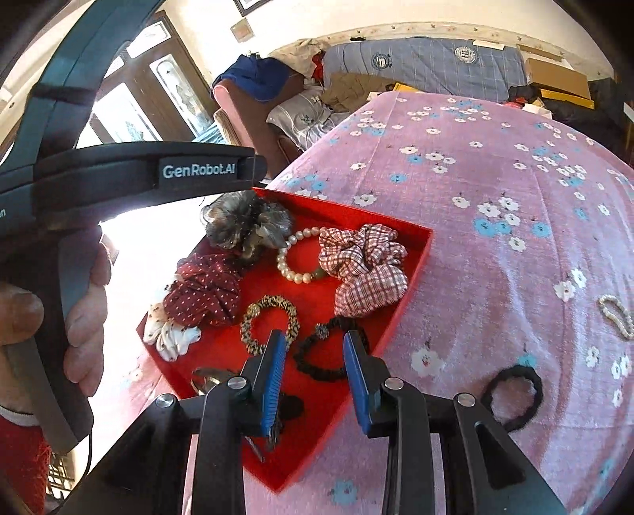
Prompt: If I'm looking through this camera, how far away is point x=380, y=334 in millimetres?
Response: 181 millimeters

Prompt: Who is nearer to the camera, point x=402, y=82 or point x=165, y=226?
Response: point x=402, y=82

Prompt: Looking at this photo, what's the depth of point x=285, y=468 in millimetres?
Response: 142 millimeters

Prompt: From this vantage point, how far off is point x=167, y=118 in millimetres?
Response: 2334 millimeters

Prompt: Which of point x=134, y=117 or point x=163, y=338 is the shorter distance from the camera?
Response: point x=163, y=338

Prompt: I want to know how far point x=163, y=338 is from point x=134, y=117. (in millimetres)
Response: 3455 millimeters

